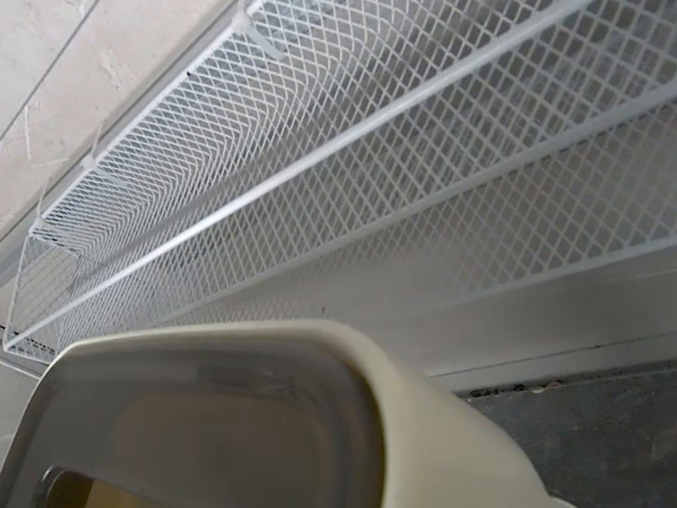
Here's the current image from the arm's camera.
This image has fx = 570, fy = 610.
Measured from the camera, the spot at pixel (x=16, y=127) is 0.39 meters away.
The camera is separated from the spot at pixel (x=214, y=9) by 0.32 meters.
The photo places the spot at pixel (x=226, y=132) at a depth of 0.34 meters.
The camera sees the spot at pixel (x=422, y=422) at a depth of 0.11 meters.
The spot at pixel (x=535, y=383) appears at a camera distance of 0.58 meters.
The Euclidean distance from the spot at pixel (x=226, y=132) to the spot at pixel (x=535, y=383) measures 0.39 meters.
